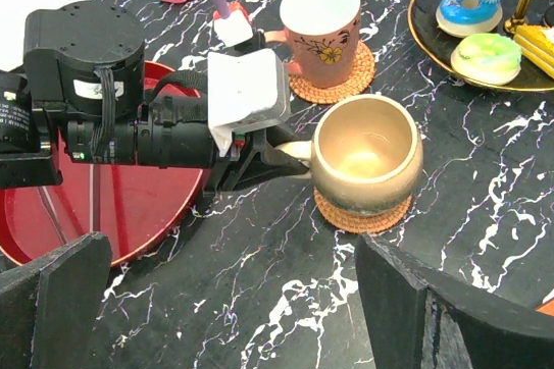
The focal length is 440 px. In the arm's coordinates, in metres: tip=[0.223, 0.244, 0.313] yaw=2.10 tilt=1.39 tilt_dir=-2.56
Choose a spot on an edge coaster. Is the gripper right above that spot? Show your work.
Edge coaster: pixel (322, 96)
Going straight down, the gripper lands at: (324, 364)
Gap right in the image ≈ 0.026 m
Gap up in the image ≈ 0.298 m
Image right, in the arm's axes = (cos(yaw), sin(yaw)) = (cos(2.10), sin(2.10)) = (-0.505, 0.863)
Image up, in the arm's axes = (-sin(yaw), cos(yaw)) = (-0.863, -0.505)
Move = gap right × image right + gap up × image up = 0.026 × (-0.505, 0.863) + 0.298 × (-0.863, -0.505) = (-0.270, -0.128) m
Goal = tip + move = (0.223, 0.244) + (-0.270, -0.128) = (-0.047, 0.116) m
Length of the move = √((-0.270)² + (-0.128)²) = 0.299 m
Lined up (within 0.02 m)? 0.299 ≥ 0.02, so no
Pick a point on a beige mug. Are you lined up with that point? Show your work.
Beige mug: pixel (361, 154)
Going straight down, the gripper lands at: (324, 364)
Gap right in the image ≈ 0.058 m
Gap up in the image ≈ 0.184 m
Image right, in the arm's axes = (cos(yaw), sin(yaw)) = (cos(2.10), sin(2.10)) = (-0.505, 0.863)
Image up, in the arm's axes = (-sin(yaw), cos(yaw)) = (-0.863, -0.505)
Move = gap right × image right + gap up × image up = 0.058 × (-0.505, 0.863) + 0.184 × (-0.863, -0.505) = (-0.188, -0.043) m
Goal = tip + move = (0.223, 0.244) + (-0.188, -0.043) = (0.035, 0.201) m
Length of the move = √((-0.188)² + (-0.043)²) = 0.193 m
Lined up (within 0.02 m)? 0.193 ≥ 0.02, so no
